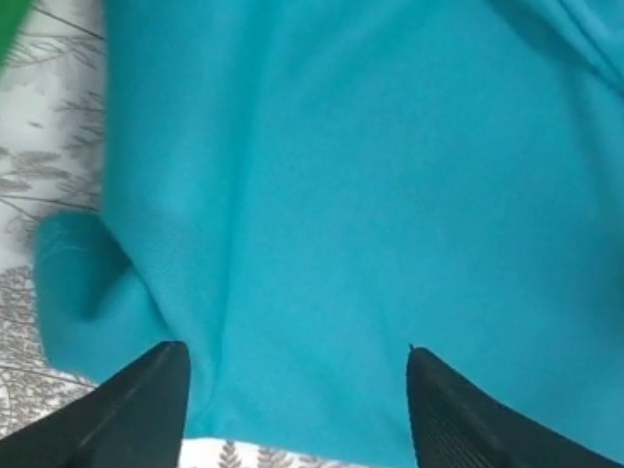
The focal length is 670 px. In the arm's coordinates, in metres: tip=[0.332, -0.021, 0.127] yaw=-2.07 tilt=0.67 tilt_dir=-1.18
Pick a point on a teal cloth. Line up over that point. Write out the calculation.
Teal cloth: pixel (520, 120)
Going straight down, the gripper lands at: (197, 266)
Offset right in the picture: about 0.158 m
Offset up in the picture: about 0.030 m
Picture right, in the arm's axes = (cos(yaw), sin(yaw)) = (cos(-2.07), sin(-2.07)) = (-0.479, -0.878)
Picture up, in the arm's axes = (-sin(yaw), cos(yaw)) = (0.878, -0.479)
Move = offset right * picture right + offset up * picture up = 0.158 * (-0.479, -0.878) + 0.030 * (0.878, -0.479) = (-0.049, -0.153) m
New position = tip + move = (0.332, -0.021) + (-0.049, -0.153) = (0.283, -0.174) m
Distance to move = sqrt((-0.049)^2 + (-0.153)^2) = 0.161 m
Lined up before moving (within 0.02 m)? 0.161 >= 0.02, so no
